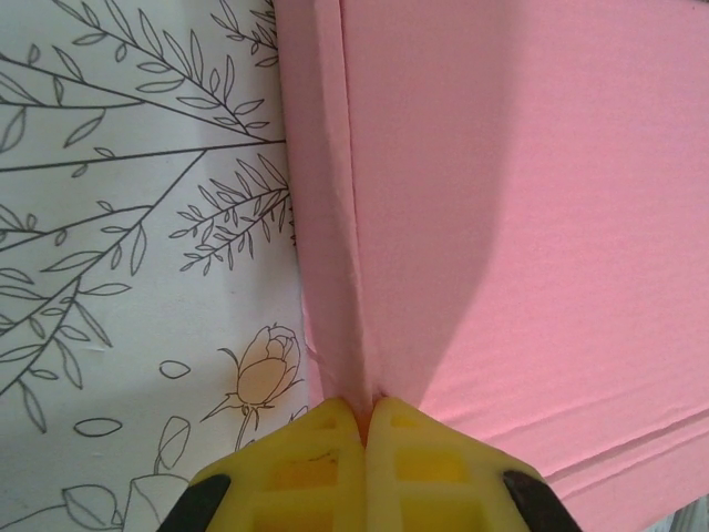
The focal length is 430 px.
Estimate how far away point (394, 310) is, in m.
0.12
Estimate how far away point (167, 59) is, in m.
0.08
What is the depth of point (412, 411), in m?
0.09
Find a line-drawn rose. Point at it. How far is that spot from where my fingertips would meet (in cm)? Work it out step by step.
Where the fingertips would meet: at (366, 424), depth ≈ 9.4 cm
Line-drawn rose: at (267, 368), depth ≈ 10.0 cm
Forward = object depth − fingertip depth = 10.0 − 9.4 = 0.6 cm
Right of the fingertips ≈ -2.3 cm
Down from the fingertips ≈ -1.1 cm
Total distance = √(forward² + right² + down²) = √(0.6² + (-2.3)² + (-1.1)²) = 2.6 cm
